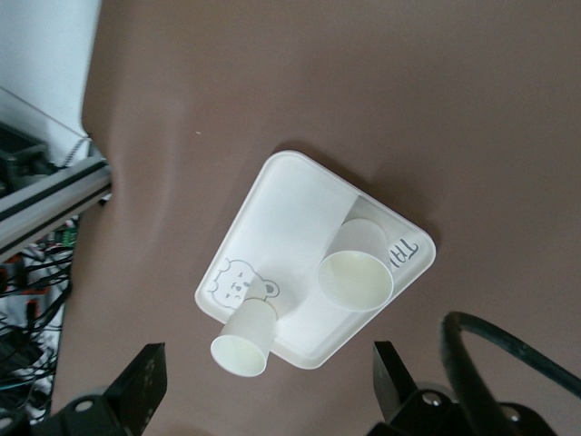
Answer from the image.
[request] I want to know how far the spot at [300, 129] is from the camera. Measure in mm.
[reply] In this image, the depth of the spot at [300, 129] is roughly 372 mm.
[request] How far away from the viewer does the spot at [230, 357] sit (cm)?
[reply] The estimated depth of the spot at [230, 357] from the camera is 47.1 cm.
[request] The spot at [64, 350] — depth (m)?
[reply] The spot at [64, 350] has a depth from the camera of 0.742 m.
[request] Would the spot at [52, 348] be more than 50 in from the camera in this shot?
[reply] nope
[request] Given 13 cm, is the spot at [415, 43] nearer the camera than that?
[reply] nope
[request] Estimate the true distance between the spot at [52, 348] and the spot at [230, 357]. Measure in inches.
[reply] The actual distance between the spot at [52, 348] and the spot at [230, 357] is close to 21.4 in.
